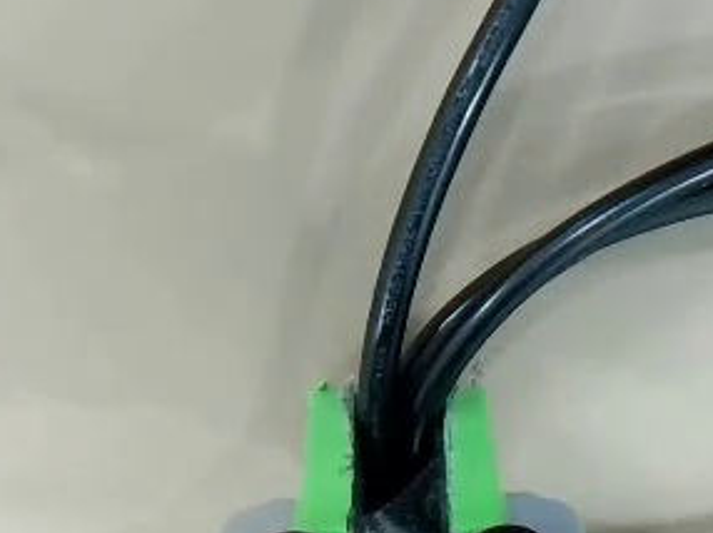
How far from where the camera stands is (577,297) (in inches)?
6.22

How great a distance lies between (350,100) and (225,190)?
26mm

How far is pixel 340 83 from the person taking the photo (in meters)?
0.146

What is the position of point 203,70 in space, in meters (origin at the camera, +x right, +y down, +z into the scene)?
(-0.025, -0.032, 0.145)

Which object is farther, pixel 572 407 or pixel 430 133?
pixel 572 407

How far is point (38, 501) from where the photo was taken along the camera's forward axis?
16.8cm

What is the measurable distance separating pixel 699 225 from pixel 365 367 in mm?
65

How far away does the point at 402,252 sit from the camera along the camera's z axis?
14.3cm

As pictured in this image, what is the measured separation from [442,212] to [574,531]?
2.39 inches

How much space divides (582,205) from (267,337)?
0.060 metres

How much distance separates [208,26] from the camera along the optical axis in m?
0.143

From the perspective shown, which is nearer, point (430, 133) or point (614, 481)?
point (430, 133)

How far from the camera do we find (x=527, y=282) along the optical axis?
149 millimetres

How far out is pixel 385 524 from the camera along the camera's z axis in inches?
6.23

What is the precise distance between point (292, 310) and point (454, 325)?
0.093ft

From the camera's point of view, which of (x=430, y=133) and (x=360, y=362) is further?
(x=360, y=362)

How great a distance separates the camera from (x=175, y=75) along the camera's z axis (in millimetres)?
145

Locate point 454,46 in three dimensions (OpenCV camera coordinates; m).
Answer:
(0.016, -0.036, 0.144)

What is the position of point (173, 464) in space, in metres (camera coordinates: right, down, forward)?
(-0.035, 0.038, 0.166)

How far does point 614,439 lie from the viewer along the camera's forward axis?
167 millimetres

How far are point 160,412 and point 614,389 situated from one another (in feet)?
0.276
